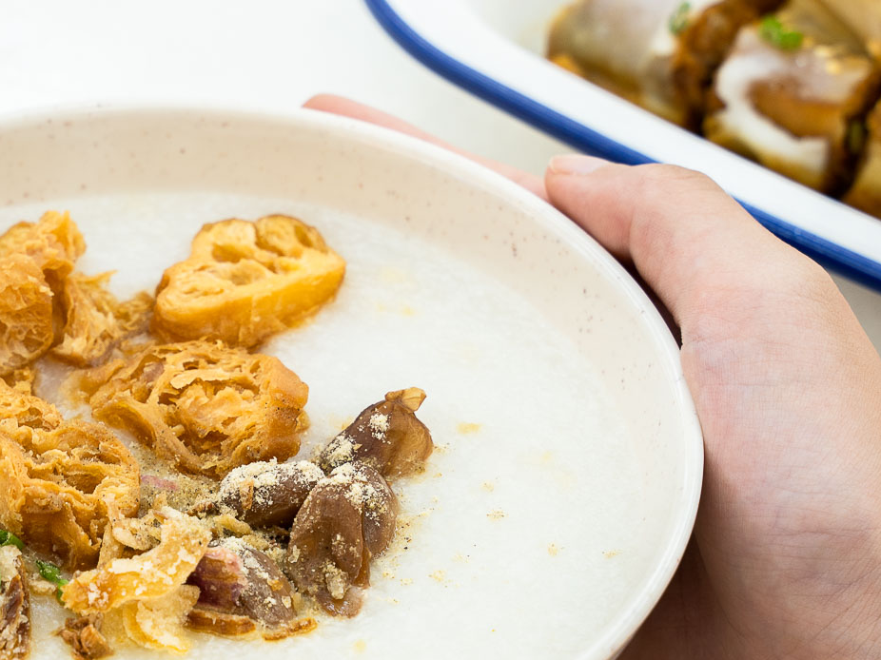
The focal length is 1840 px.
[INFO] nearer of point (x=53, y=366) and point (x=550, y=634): Point (x=550, y=634)
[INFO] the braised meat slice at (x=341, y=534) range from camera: 284mm
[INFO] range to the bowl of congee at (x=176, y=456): 306mm
